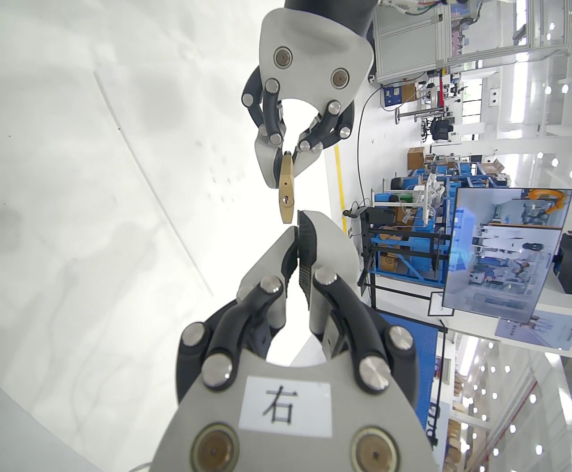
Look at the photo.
How far from the camera would you say the point at (275, 222) is? It's about 40.9 centimeters away.
Distance of the point at (276, 72) from the lens? I'd say 14.7 centimeters.
Quick check: how far is the point at (295, 71) from the point at (276, 72)? Around 1.3 centimeters, point to point.
How far does the camera sit from the point at (390, 193)? It's roughly 345.9 centimeters from the lens.
In this photo, does the point at (402, 43) lie less than 400 centimeters from the point the shot was taken from? True or false? true
Farther one, the point at (185, 146) or the point at (419, 40)? Probably the point at (419, 40).
i need the depth for the point at (295, 71) Close to 14.5 centimeters.
What is the direct line distance between the point at (275, 222) and the point at (419, 40)? The distance is about 340.4 centimeters.
